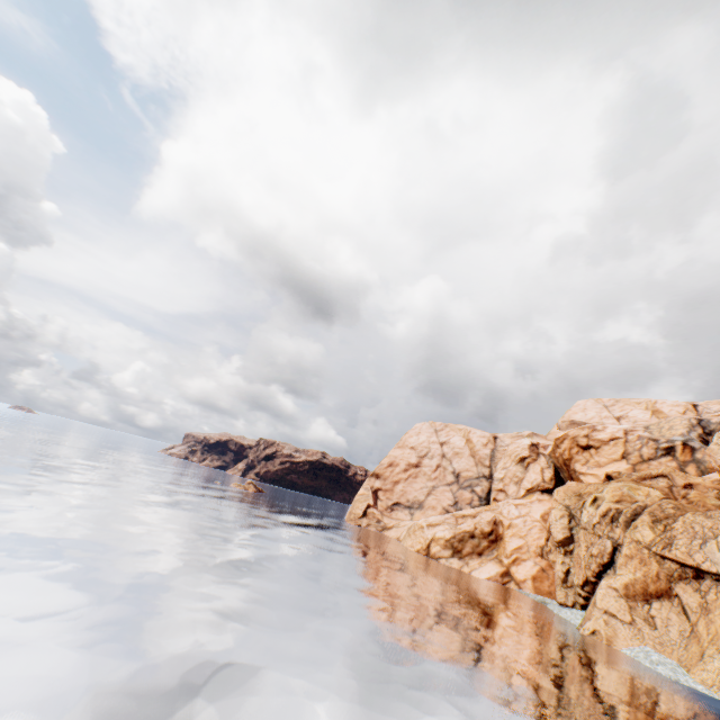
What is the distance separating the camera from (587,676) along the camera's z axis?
21891 millimetres

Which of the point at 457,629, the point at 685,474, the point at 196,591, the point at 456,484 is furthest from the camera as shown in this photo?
the point at 456,484

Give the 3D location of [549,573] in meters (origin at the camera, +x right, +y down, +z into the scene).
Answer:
(24.29, 27.31, 46.12)

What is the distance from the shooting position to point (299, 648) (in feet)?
53.6

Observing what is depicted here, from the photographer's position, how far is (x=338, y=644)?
17766mm

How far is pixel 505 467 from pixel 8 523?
68.1m

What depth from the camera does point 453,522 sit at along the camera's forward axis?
57.6 meters

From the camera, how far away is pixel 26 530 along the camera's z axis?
73.7 ft

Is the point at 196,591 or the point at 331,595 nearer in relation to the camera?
the point at 196,591

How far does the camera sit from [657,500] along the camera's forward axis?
130ft

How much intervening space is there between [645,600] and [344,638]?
3039 centimetres

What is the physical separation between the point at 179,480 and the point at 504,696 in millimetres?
67788

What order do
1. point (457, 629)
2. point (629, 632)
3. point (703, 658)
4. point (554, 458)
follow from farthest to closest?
point (554, 458) > point (629, 632) > point (703, 658) > point (457, 629)

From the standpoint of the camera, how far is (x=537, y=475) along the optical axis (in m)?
61.3

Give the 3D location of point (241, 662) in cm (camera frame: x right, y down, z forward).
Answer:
(-464, 1181, 1408)

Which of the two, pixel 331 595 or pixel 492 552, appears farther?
pixel 492 552

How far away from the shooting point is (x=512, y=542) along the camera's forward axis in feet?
167

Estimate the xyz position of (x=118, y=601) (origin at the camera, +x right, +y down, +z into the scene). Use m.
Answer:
(-11.05, 11.05, 16.48)

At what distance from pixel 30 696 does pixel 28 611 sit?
18.2 feet

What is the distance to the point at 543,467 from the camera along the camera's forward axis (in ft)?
205

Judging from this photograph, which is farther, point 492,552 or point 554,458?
point 554,458

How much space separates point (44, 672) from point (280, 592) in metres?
14.0

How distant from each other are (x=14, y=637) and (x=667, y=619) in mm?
43698
